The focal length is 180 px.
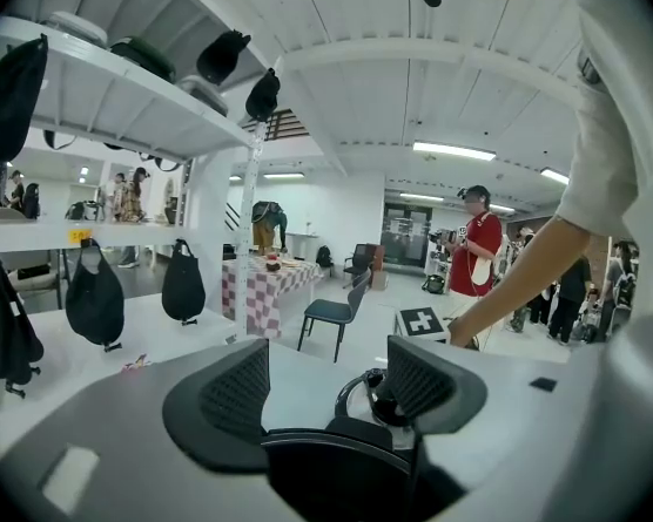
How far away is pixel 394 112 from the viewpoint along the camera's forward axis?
1.90 m

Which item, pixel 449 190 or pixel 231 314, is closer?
pixel 231 314

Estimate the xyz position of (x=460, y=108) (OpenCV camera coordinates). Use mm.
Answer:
(1679, -1890, 1437)

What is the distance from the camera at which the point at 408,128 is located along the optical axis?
2188 mm

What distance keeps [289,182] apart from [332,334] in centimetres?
403.7

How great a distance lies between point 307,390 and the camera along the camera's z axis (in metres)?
0.42

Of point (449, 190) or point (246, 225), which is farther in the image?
point (449, 190)

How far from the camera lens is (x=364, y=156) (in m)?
3.25

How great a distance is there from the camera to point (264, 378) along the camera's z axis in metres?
0.09

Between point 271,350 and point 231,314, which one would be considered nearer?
point 271,350

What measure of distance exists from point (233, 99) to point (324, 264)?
12.416 feet

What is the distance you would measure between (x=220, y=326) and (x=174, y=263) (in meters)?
0.40

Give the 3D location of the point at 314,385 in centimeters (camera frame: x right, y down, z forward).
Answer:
(-3.5, 34.7, 44.0)

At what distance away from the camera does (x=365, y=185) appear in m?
4.13

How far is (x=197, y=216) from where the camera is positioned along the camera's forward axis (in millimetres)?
906

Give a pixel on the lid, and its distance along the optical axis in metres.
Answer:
(364,391), 0.345 metres

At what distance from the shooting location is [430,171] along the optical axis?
3.45 m

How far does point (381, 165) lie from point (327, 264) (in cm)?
269.2
